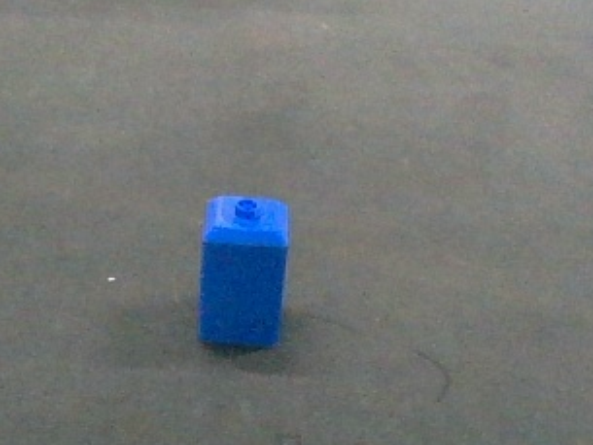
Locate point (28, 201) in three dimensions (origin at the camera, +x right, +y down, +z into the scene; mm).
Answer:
(-200, -16, 570)

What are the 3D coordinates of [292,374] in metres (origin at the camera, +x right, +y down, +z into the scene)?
(-0.003, 0.083, 0.428)

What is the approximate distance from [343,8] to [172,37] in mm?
282

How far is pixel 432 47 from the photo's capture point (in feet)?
3.274

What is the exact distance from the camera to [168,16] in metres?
1.028

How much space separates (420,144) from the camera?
28.57 inches

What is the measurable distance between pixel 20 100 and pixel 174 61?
0.192 m

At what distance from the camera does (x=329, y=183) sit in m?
0.639

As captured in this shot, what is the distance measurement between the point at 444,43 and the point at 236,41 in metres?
0.263

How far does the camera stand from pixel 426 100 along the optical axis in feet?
2.733

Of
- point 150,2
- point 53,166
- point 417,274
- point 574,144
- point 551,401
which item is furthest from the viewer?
point 150,2

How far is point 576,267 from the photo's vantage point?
21.92 inches

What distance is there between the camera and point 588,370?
45.7 cm

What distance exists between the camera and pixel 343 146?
2.316ft

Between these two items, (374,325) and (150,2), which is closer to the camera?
(374,325)

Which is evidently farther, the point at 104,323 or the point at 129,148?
the point at 129,148

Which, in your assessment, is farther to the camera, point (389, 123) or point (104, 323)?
point (389, 123)

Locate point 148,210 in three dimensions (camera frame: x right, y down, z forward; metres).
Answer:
(-0.109, -0.008, 0.572)

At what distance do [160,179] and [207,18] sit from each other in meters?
0.473

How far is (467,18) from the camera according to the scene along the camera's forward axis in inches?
44.18

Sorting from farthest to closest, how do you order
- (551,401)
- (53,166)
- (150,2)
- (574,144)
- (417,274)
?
(150,2) > (574,144) > (53,166) > (417,274) > (551,401)

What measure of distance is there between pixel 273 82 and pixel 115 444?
536 millimetres

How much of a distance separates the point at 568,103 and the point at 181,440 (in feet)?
2.071
